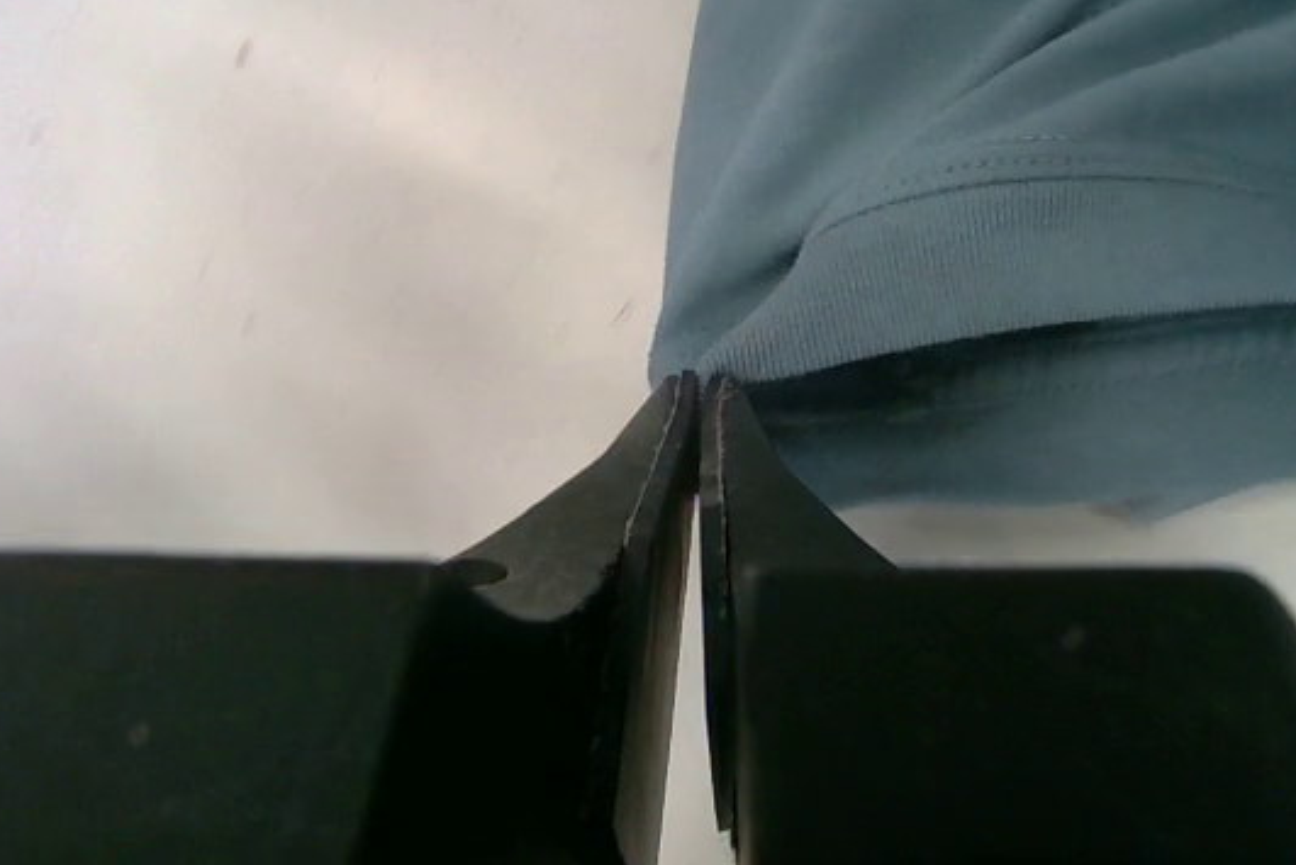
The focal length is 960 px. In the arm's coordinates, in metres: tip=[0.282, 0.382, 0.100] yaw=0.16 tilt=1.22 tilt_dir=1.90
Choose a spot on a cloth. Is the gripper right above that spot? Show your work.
Cloth: pixel (1112, 3)
Going straight down, the gripper lands at: (856, 462)
Gap right in the picture ≈ 0.065 m
Gap up in the picture ≈ 0.082 m
Picture right, in the arm's axes = (cos(yaw), sin(yaw)) = (cos(0.16), sin(0.16)) = (0.987, 0.159)
Picture up, in the arm's axes = (-sin(yaw), cos(yaw)) = (-0.159, 0.987)
Move = gap right · picture right + gap up · picture up = 0.065 · (0.987, 0.159) + 0.082 · (-0.159, 0.987) = (0.051, 0.091) m
New position = tip + move = (0.282, 0.382) + (0.051, 0.091) = (0.333, 0.473) m
Distance to move = √(0.051² + 0.091²) = 0.104 m
Lined up (within 0.02 m)? 0.104 ≥ 0.02, so no
